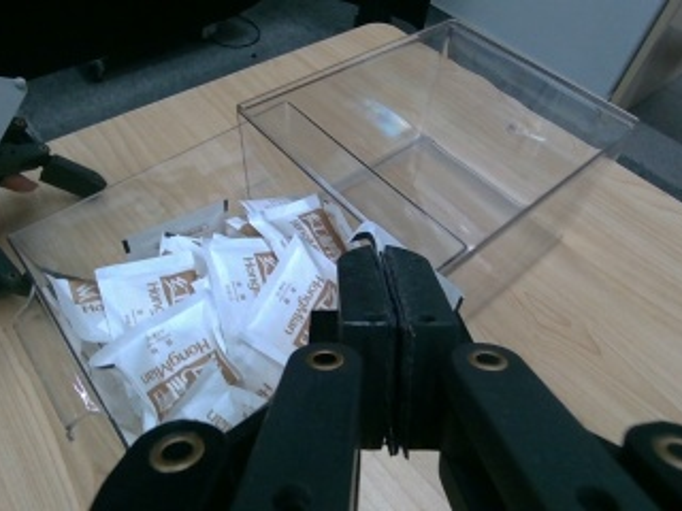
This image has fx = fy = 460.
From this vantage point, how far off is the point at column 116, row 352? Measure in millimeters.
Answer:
201 millimeters
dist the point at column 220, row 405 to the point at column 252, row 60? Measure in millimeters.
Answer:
1505 millimeters
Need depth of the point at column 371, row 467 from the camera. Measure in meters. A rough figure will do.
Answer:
0.25 meters
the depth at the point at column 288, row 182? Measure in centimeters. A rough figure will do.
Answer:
28 centimeters
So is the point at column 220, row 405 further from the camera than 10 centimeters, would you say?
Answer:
yes
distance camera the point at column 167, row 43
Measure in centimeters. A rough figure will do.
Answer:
149 centimeters
